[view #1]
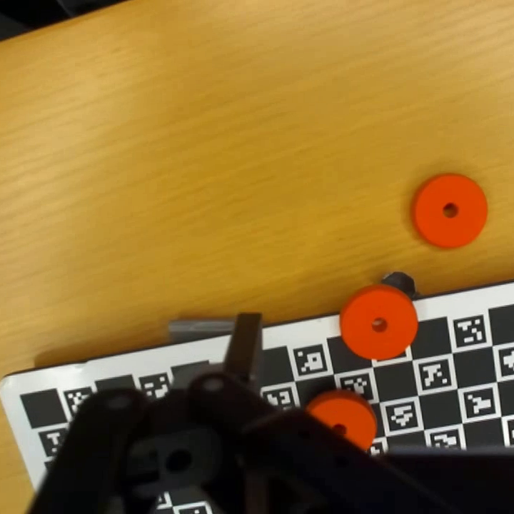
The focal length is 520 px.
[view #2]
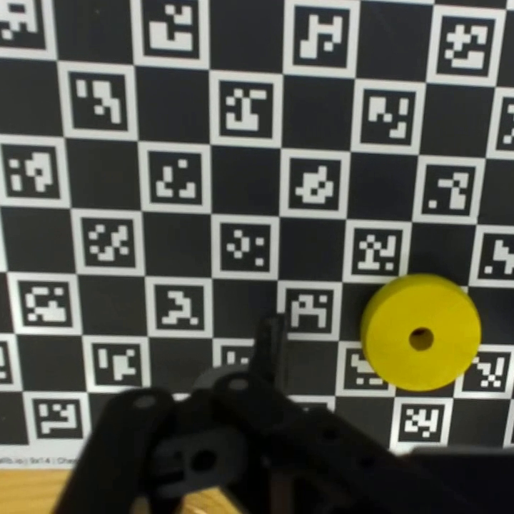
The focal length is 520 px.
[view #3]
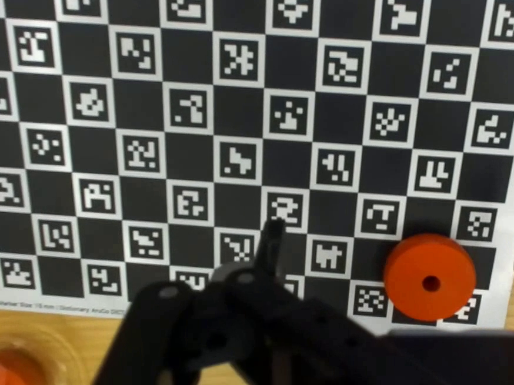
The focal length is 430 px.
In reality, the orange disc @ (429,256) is 4 cm wide.
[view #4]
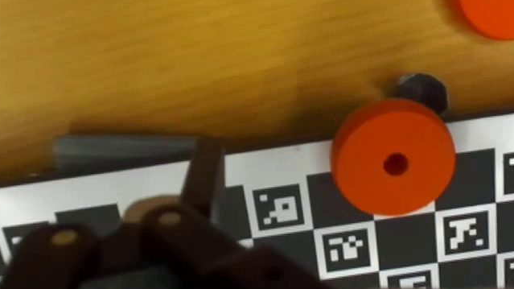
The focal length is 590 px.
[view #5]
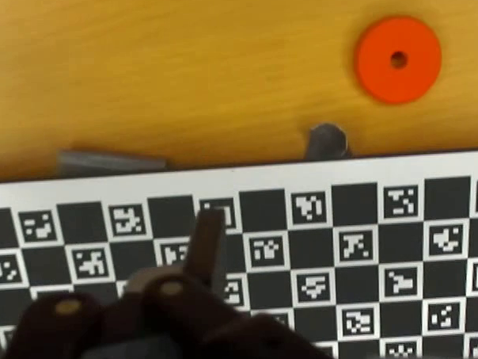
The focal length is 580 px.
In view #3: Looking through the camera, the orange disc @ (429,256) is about 17 cm away.
